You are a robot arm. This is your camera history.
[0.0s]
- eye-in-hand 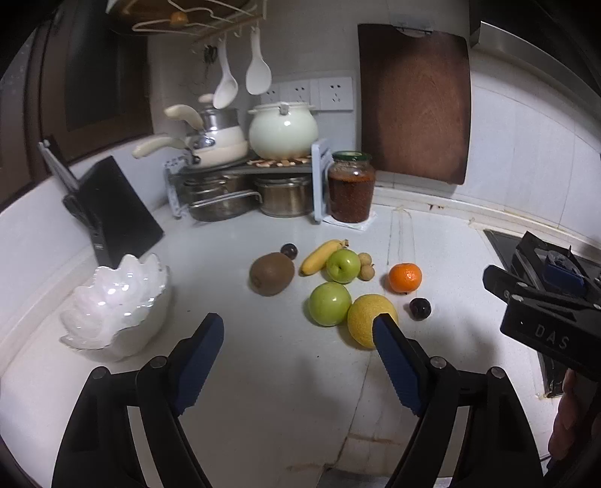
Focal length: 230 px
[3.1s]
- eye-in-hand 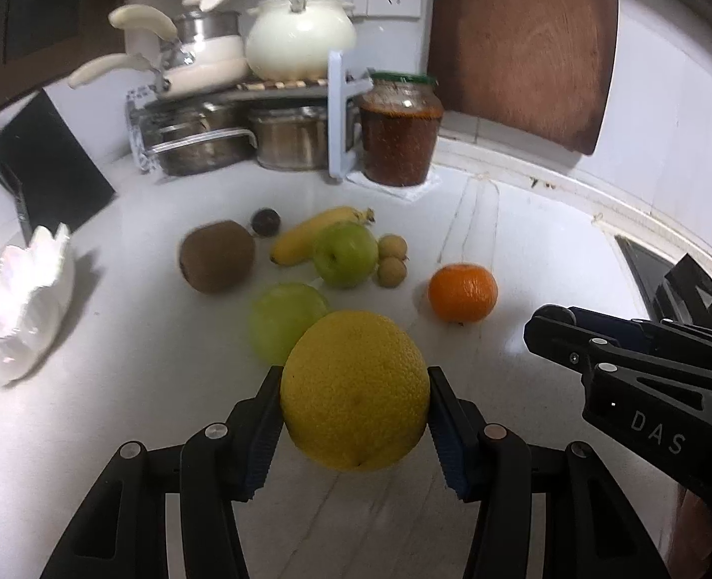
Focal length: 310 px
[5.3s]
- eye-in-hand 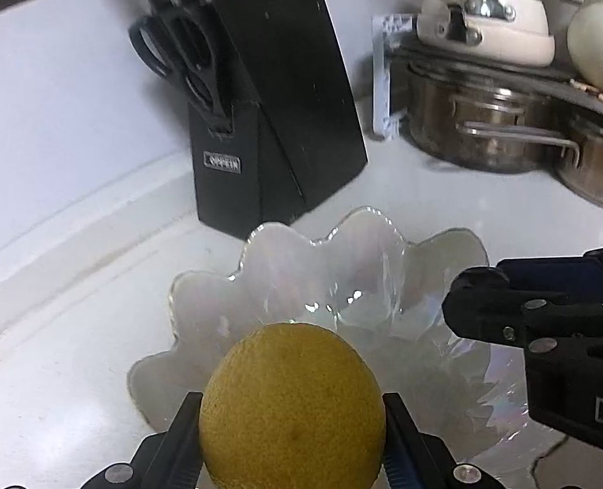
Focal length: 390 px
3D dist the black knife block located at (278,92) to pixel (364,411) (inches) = 9.3
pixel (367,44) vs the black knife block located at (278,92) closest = black knife block located at (278,92)
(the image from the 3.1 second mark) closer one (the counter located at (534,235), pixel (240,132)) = counter located at (534,235)
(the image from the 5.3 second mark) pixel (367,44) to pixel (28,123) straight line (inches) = 16.6
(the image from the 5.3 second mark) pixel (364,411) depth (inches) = 3.6
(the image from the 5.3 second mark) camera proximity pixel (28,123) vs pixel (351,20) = pixel (28,123)
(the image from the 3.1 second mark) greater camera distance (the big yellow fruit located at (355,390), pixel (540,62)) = pixel (540,62)
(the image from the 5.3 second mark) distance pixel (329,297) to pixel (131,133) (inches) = 9.0
